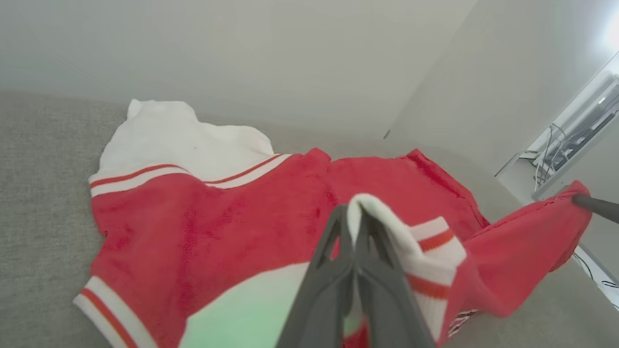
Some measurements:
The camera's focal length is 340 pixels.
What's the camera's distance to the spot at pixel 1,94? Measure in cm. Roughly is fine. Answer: 29
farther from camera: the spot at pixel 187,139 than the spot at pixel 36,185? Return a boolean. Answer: True
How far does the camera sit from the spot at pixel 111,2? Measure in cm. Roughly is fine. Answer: 38
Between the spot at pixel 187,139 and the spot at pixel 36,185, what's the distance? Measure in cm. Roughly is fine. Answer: 12
